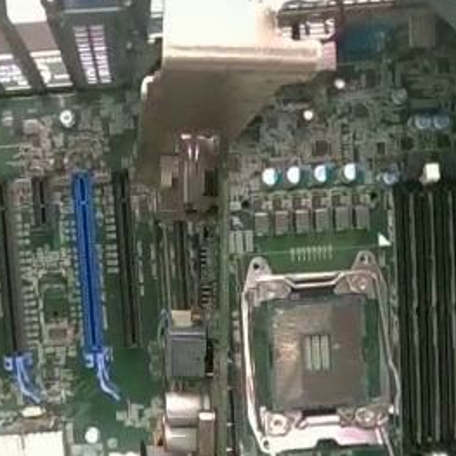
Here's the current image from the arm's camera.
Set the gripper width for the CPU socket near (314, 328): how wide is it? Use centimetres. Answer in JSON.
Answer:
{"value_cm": 8}
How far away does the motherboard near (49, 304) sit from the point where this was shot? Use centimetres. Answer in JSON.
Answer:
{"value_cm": 36}
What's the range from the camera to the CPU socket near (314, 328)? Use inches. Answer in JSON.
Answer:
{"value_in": 14}
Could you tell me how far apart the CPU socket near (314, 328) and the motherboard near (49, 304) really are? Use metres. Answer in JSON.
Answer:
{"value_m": 0.14}
